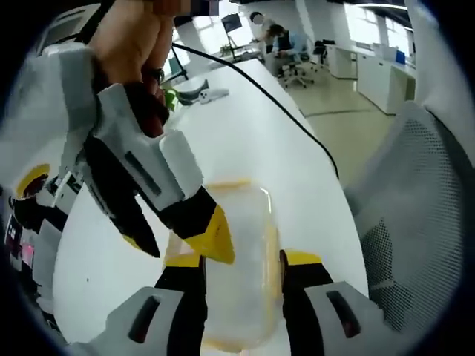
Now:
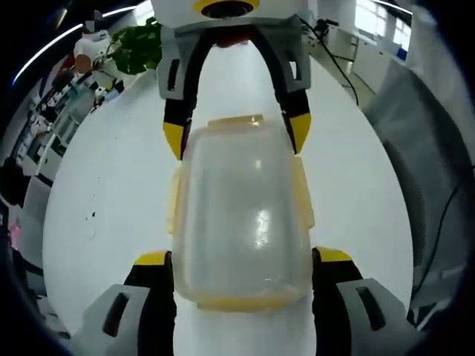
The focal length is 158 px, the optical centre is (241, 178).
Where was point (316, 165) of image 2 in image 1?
[236, 300]
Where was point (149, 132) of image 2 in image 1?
hidden
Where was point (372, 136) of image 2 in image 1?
[346, 241]
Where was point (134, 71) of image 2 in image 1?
hidden
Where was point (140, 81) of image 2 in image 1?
hidden
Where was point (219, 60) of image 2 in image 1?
[191, 127]
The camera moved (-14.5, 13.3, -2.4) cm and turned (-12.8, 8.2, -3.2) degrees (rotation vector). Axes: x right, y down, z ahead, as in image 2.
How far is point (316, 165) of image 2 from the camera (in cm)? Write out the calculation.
Match in image 1: (236, 300)
Lens distortion: too large to triangulate
Depth ≈ 20.7 cm
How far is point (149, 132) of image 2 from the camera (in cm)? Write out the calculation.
Match in image 1: hidden, so can't triangulate
Depth ≈ 29.0 cm
